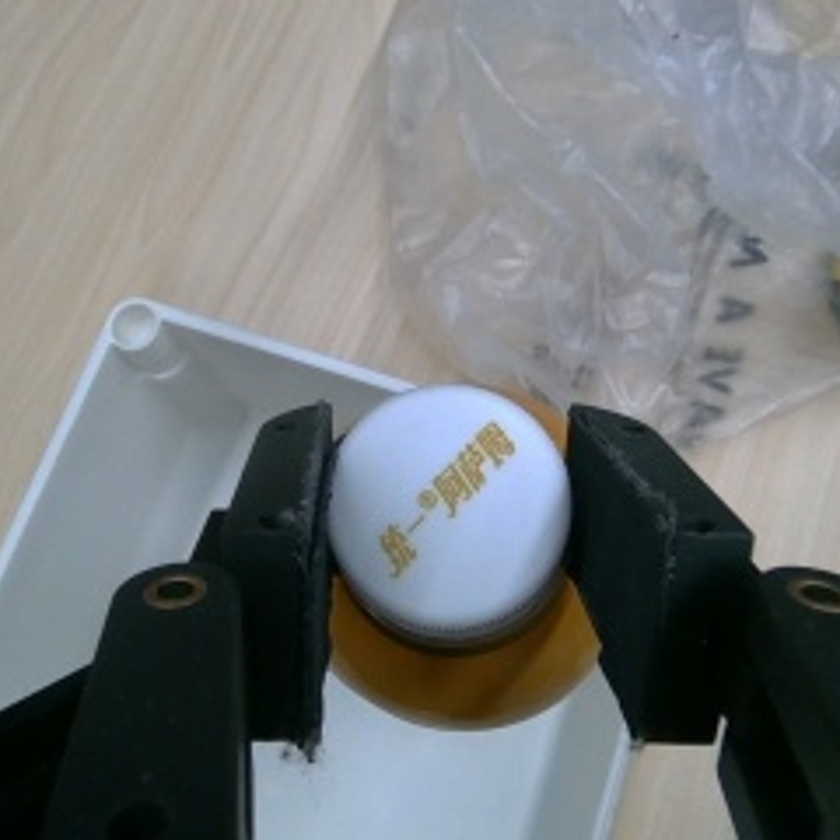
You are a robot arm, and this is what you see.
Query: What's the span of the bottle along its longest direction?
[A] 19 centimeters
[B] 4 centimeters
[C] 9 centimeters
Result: B
